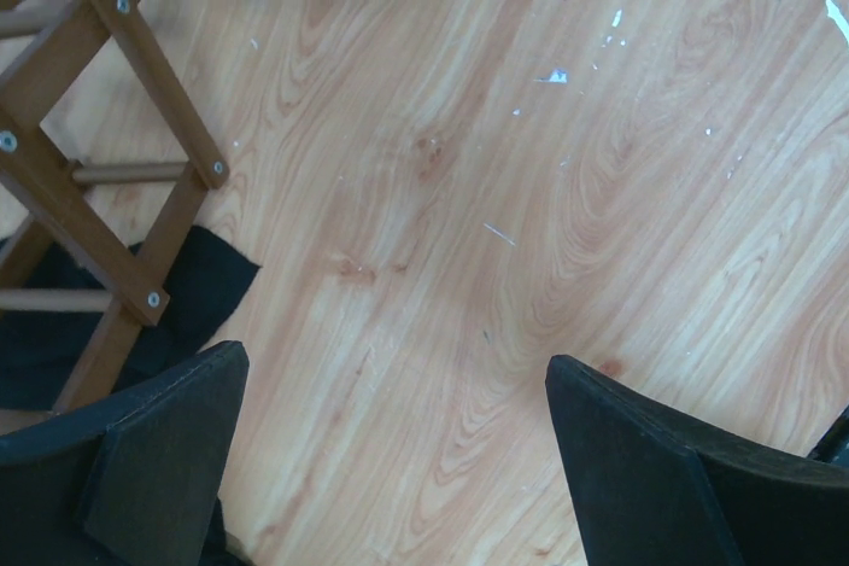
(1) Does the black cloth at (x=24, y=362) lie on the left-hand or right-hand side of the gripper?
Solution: left
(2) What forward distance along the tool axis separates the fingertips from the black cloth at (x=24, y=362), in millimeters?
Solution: 99 millimeters
